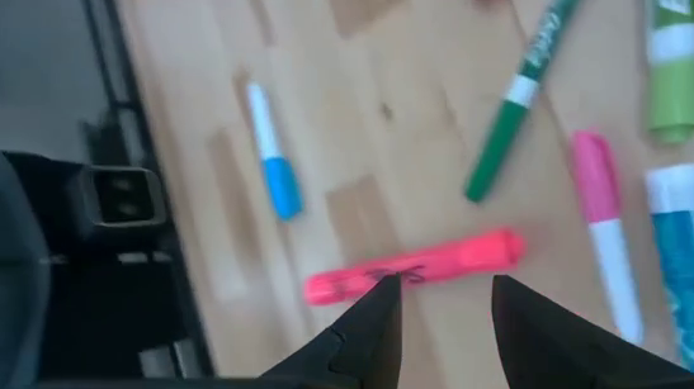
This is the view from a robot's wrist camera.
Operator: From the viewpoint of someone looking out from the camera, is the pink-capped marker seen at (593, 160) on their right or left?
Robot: Right
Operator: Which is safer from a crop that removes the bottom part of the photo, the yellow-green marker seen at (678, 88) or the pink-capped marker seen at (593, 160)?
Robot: The yellow-green marker
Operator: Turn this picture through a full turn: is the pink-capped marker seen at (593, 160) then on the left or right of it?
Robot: Right
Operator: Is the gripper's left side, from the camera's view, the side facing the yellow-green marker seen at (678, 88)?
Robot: No
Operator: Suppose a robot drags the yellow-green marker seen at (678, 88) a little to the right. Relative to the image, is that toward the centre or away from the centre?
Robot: Away from the centre
